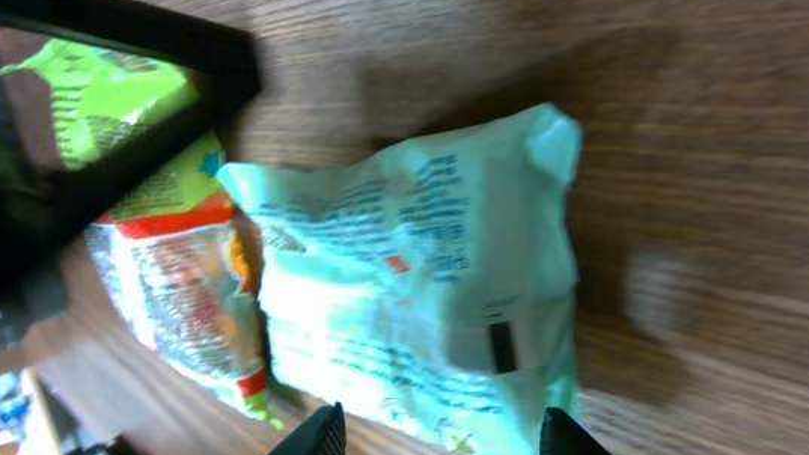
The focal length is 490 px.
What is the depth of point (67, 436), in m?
1.795
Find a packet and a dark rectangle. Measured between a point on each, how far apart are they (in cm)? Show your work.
Packet: pixel (421, 273), depth ≈ 10.5 cm
Dark rectangle: pixel (500, 333), depth ≈ 9.7 cm
Offset across the image ≈ 2.0 cm
Depth offset = 10.5 - 9.7 = 0.8 cm
Straight-line distance = √(offset across the image² + depth offset²) = √(2.0² + 0.8²) = 2.2 cm
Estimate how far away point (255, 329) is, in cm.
21.1
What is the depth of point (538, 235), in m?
0.095
